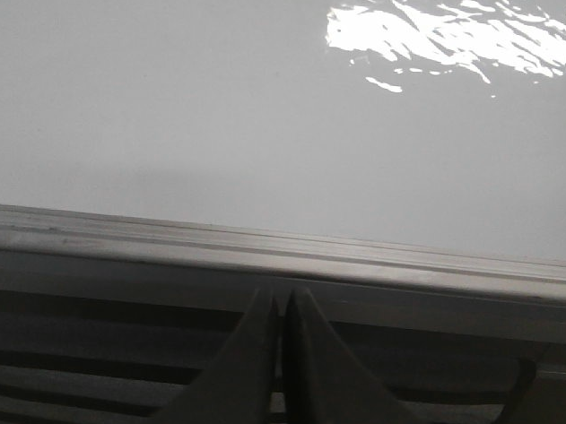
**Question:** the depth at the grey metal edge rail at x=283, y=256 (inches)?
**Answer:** 8.2 in

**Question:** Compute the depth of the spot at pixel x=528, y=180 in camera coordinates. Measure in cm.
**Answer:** 21.7 cm

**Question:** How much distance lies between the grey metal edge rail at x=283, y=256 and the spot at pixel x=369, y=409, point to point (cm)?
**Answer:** 14.3 cm

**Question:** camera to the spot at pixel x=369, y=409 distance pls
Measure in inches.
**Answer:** 2.6 in

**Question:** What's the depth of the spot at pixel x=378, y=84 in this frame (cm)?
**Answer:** 21.7 cm

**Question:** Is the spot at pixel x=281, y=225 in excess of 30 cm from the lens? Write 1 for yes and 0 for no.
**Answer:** 0

